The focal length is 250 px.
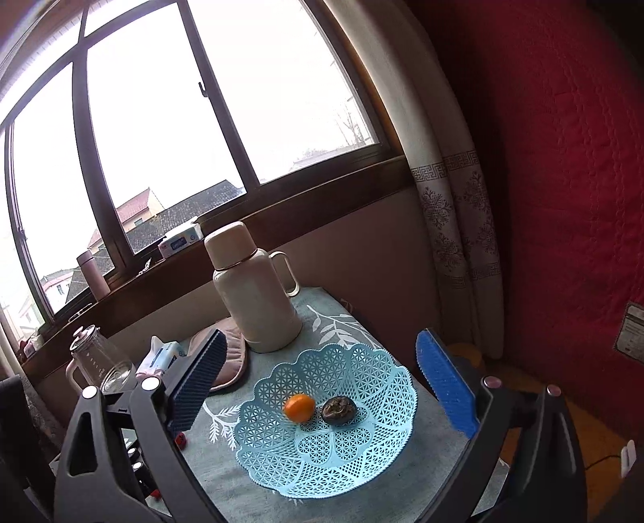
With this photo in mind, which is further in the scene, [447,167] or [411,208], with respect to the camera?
[411,208]

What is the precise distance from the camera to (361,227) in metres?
0.782

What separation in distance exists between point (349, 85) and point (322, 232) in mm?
614

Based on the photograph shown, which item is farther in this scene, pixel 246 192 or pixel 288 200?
pixel 246 192

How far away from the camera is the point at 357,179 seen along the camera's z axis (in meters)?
0.742

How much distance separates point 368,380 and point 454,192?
0.670 meters

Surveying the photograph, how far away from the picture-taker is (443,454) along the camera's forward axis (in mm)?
170

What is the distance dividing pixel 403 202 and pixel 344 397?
2.353 feet

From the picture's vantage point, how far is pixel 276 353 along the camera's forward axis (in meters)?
0.440

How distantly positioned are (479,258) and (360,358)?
67.9 cm

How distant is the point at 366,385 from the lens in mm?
291

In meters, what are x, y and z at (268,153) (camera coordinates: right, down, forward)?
(-0.170, -0.368, 0.761)

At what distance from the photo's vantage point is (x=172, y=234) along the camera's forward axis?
0.631 metres

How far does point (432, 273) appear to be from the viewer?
92.4cm

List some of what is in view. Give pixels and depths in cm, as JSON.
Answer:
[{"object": "basket", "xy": [322, 474], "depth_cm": 19.5}, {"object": "dark fruit", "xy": [338, 408], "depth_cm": 25.7}]

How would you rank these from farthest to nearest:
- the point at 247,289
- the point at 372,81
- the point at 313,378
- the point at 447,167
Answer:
the point at 372,81
the point at 447,167
the point at 247,289
the point at 313,378

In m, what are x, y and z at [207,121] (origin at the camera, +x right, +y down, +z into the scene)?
(-0.381, -0.488, 0.684)

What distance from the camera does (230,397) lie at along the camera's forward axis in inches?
14.06
